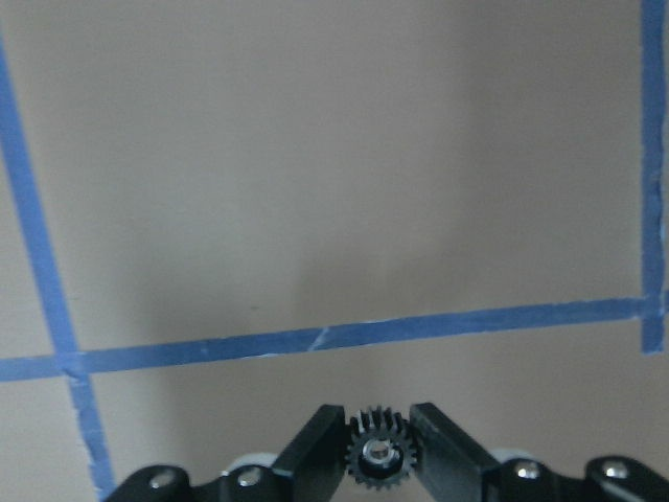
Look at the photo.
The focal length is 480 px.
* **the spot at (282, 192) distance to camera (mm):** 190
* **the spot at (169, 275) distance from lens (mm):** 195
* **the spot at (419, 121) camera depth (mm):** 185
* **the spot at (582, 302) camera distance (mm):** 201
* **the spot at (92, 280) observed depth (mm):** 195
* **the spot at (609, 351) depth value (mm):** 205
* **measured depth of the spot at (84, 400) (mm):** 205
